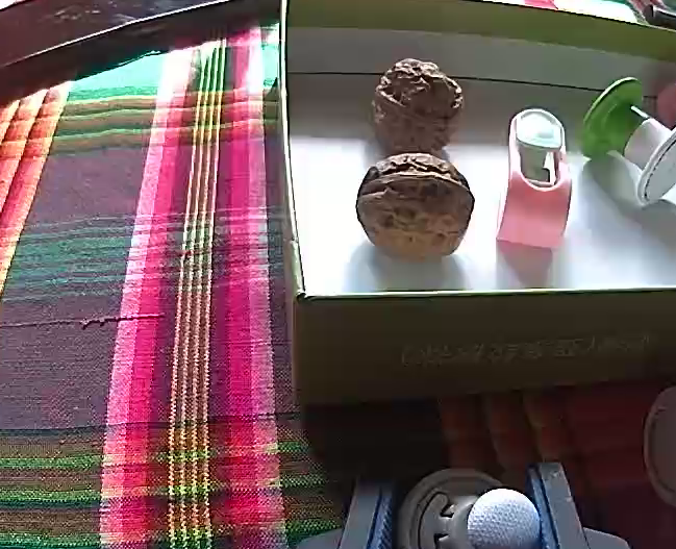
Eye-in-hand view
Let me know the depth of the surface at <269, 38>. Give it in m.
Roughly 0.261 m from the viewpoint.
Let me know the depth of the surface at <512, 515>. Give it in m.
Roughly 0.093 m from the viewpoint.
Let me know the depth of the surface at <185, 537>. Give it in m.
Roughly 0.119 m from the viewpoint.
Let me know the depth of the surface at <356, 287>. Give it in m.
Roughly 0.163 m from the viewpoint.
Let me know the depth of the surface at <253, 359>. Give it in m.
Roughly 0.149 m from the viewpoint.
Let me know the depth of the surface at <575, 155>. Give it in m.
Roughly 0.214 m from the viewpoint.
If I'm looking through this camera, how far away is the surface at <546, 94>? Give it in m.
Estimated at 0.240 m.
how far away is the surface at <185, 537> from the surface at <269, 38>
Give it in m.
Close to 0.208 m.
